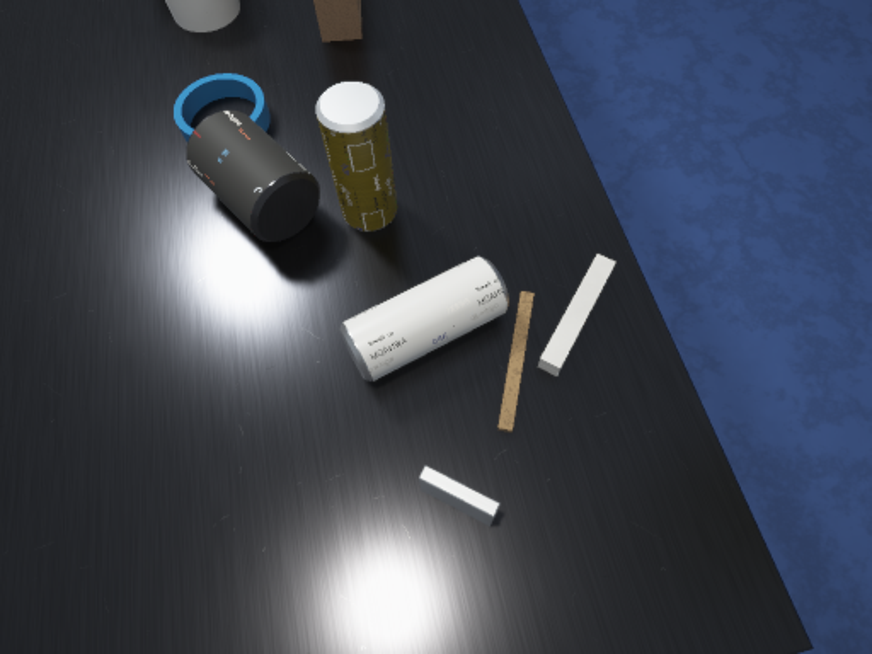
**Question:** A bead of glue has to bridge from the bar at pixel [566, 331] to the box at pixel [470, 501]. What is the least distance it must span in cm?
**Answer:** 12.4

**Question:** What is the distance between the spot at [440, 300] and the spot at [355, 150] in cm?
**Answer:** 13.4

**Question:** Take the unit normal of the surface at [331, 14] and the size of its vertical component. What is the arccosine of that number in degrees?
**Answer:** 90

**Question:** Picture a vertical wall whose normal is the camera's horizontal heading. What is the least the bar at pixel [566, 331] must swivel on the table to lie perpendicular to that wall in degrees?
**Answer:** 32

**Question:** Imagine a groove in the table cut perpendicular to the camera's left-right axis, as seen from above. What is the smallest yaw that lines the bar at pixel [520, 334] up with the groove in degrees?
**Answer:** 14

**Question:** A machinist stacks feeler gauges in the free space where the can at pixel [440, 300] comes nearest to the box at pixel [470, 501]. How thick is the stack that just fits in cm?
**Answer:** 8.4

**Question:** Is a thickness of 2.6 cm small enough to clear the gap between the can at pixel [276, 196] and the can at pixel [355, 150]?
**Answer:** No

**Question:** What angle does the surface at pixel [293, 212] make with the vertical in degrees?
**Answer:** 0

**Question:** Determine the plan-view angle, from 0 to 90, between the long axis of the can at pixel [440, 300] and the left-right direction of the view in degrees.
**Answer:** 29

